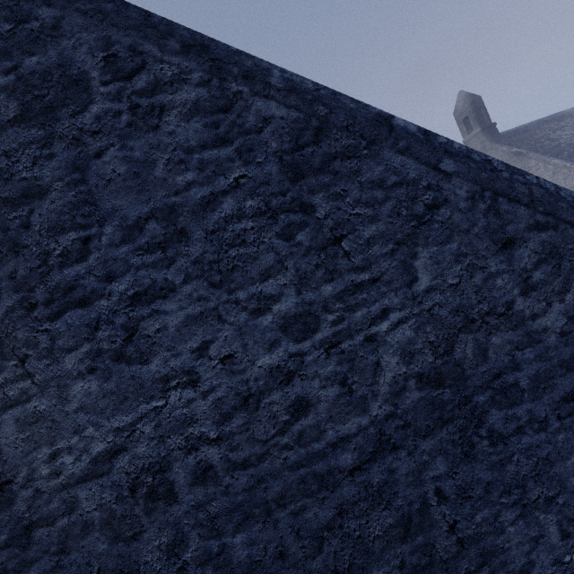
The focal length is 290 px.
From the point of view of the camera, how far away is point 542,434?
181 centimetres

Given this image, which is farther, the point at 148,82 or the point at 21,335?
the point at 148,82

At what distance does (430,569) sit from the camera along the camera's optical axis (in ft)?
5.61

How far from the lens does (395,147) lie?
1.81 meters

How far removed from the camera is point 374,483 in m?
1.71

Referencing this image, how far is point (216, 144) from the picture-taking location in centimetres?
172

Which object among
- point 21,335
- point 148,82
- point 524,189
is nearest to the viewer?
point 21,335

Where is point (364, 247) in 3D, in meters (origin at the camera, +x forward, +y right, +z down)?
(1.76, 0.48, -0.25)

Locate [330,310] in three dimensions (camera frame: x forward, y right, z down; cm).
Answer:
(172, 26, 14)

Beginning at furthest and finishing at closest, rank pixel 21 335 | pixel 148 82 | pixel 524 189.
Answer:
pixel 524 189 > pixel 148 82 > pixel 21 335

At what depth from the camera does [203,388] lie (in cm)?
164

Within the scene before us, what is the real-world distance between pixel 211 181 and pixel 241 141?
31 cm

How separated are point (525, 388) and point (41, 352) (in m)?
2.88

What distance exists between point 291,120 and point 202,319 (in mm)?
1323

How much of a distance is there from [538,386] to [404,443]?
95cm

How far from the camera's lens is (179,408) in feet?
5.33

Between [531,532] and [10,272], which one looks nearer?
[10,272]

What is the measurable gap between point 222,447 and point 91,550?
0.87m

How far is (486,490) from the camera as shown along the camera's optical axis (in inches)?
69.4

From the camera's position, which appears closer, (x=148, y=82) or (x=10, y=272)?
(x=10, y=272)

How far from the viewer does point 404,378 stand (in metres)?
1.75

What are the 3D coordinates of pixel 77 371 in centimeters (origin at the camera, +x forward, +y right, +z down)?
(159, -116, 47)

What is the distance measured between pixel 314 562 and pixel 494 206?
2.43 m
